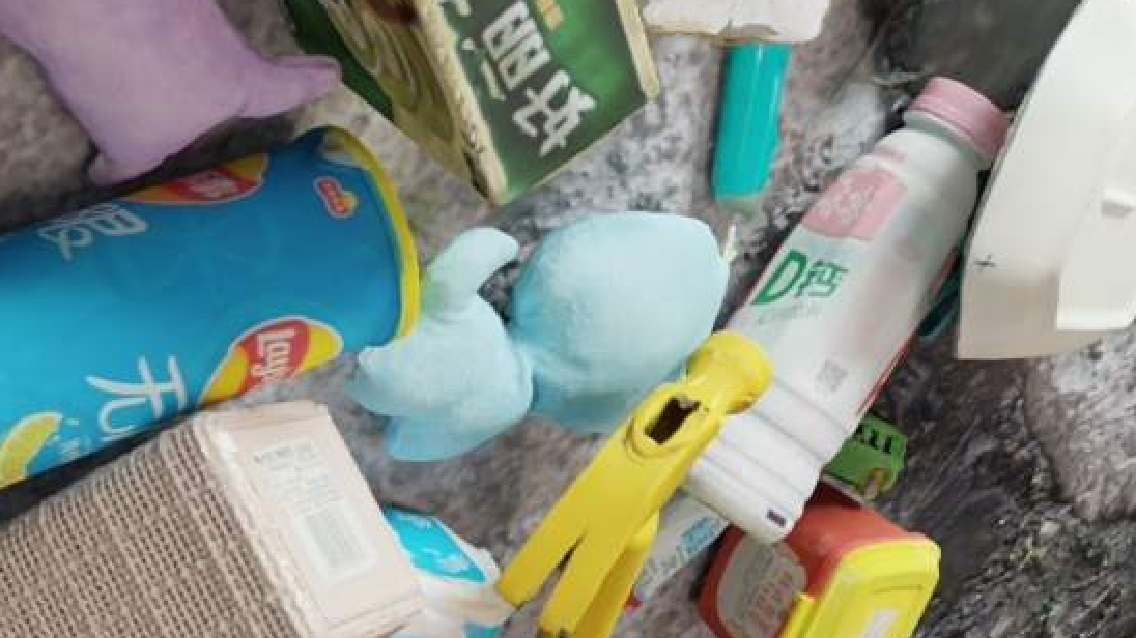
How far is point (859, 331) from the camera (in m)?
0.734
